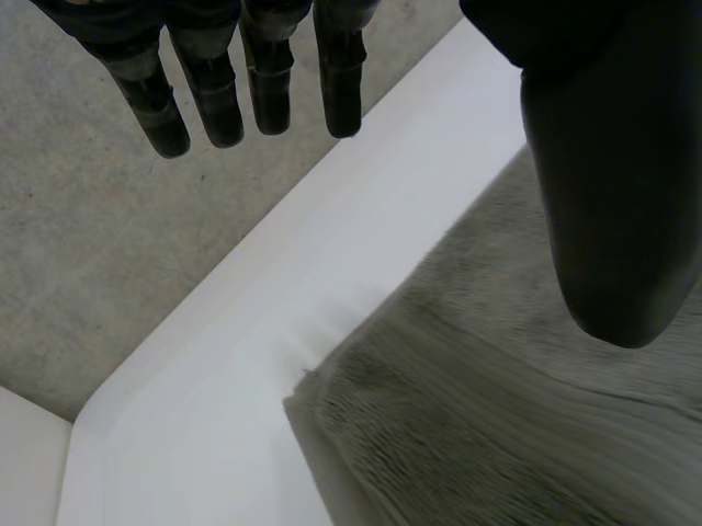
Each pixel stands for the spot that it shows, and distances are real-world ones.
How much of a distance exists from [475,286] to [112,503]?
35.2cm

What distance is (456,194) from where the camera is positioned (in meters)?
0.35

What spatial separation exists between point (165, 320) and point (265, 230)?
0.19 metres

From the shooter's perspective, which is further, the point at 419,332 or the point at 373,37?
the point at 373,37

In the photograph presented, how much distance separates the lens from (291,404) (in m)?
0.30

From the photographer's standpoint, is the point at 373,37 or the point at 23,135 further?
the point at 373,37

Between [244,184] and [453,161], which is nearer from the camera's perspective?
[453,161]

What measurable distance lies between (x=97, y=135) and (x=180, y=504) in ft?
1.46

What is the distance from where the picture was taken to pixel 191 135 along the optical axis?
1.890 ft

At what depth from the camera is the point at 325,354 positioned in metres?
0.32

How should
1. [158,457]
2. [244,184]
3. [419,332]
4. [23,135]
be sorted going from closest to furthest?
[419,332] < [158,457] < [23,135] < [244,184]

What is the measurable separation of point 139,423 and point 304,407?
236mm

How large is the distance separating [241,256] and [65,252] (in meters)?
0.22

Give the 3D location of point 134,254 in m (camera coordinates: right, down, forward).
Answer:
(-0.293, -0.016, 0.577)

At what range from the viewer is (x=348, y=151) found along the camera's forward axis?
0.61 meters

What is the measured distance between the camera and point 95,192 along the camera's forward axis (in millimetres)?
541

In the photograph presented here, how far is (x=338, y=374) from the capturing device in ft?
0.96

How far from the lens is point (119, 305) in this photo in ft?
1.91

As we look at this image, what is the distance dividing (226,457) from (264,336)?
4.37 inches

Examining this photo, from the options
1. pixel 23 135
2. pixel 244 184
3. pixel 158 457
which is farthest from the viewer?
pixel 244 184

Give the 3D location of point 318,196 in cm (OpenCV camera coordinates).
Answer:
(-4.3, -9.1, 55.9)

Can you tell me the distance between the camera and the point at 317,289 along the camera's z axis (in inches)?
15.35

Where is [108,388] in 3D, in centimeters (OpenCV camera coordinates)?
(-32.1, 16.0, 56.1)
